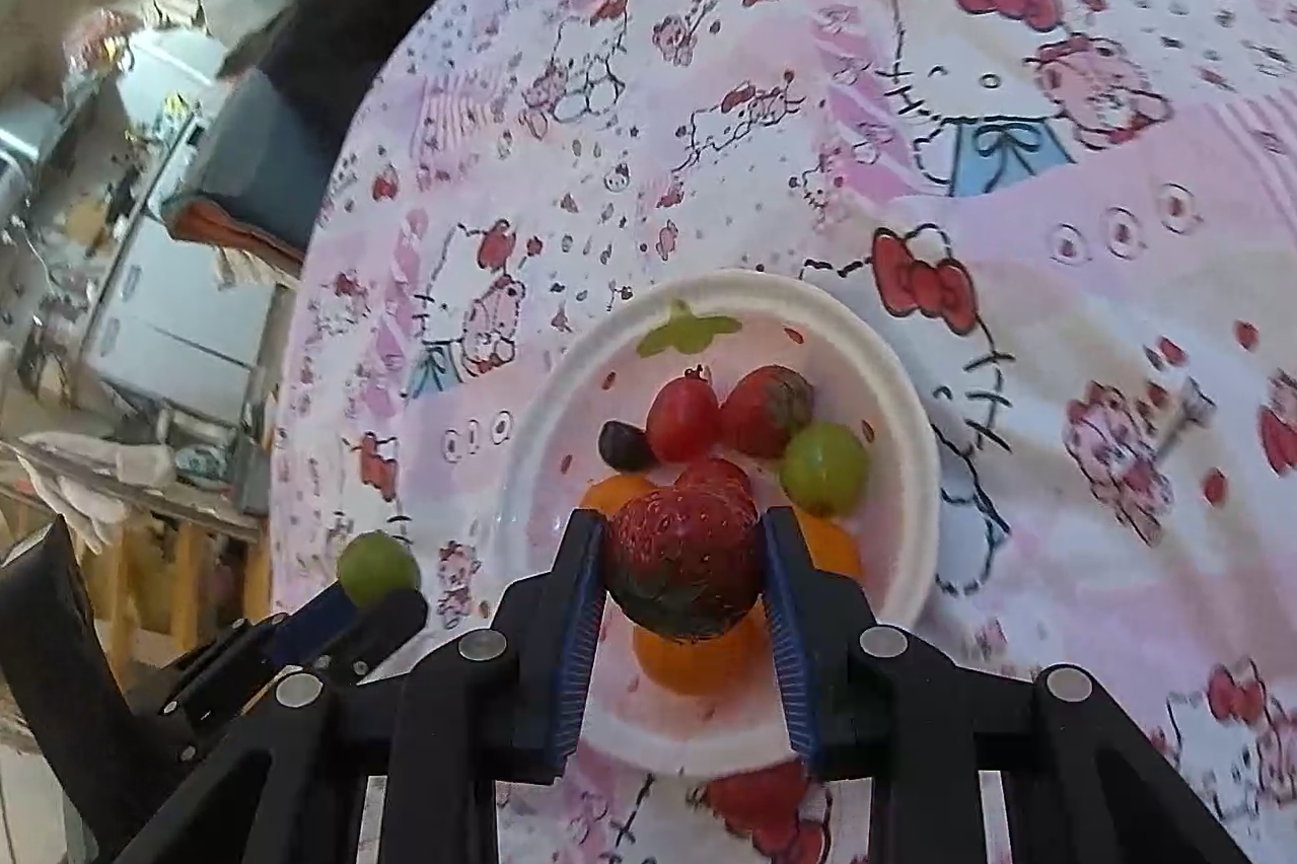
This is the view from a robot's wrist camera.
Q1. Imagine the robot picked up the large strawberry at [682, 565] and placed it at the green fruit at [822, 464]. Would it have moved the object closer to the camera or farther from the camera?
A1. farther

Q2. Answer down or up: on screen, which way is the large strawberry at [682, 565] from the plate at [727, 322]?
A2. down

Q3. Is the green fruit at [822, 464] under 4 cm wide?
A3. yes

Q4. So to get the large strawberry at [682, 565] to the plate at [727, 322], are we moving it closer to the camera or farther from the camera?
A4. farther

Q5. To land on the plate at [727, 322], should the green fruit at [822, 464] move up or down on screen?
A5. up

